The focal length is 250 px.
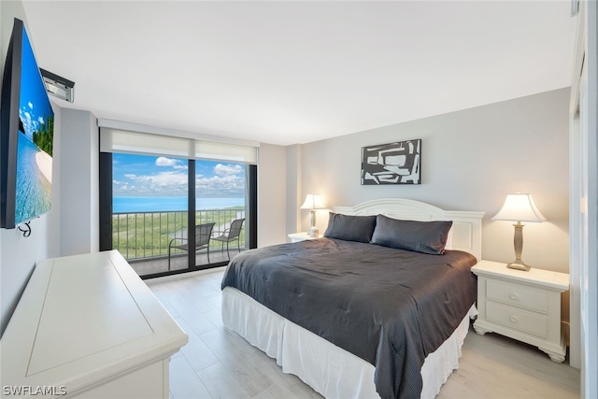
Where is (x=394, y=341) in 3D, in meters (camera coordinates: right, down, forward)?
(0.52, 0.77, 1.37)

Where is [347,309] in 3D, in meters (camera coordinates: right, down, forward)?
(0.30, 0.69, 1.58)

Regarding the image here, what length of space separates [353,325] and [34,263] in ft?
6.83

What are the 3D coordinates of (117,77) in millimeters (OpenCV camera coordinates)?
(-1556, -1048, 2166)

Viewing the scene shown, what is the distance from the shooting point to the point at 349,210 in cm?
403

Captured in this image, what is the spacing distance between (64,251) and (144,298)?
263 cm

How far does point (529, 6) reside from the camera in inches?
53.4

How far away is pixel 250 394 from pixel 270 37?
7.77 ft

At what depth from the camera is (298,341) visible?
6.03 feet

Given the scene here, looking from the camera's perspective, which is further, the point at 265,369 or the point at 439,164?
the point at 439,164

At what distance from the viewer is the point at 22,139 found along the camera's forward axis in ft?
2.96

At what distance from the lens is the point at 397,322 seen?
54.9 inches

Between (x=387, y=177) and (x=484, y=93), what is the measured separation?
1.46 metres

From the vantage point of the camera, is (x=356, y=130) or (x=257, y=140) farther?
(x=257, y=140)

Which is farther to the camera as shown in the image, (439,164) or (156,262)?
(156,262)

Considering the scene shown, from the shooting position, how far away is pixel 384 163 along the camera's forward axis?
3672 millimetres

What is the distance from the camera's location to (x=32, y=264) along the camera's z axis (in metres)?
1.58

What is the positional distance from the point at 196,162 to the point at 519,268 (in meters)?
4.35

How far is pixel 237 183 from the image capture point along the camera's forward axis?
15.7 ft

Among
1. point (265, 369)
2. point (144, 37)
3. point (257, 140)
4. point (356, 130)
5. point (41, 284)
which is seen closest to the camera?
point (41, 284)

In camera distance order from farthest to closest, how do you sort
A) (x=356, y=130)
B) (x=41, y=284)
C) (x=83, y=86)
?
(x=356, y=130) > (x=83, y=86) > (x=41, y=284)

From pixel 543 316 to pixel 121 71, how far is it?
4.04 metres

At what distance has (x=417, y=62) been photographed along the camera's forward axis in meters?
1.90
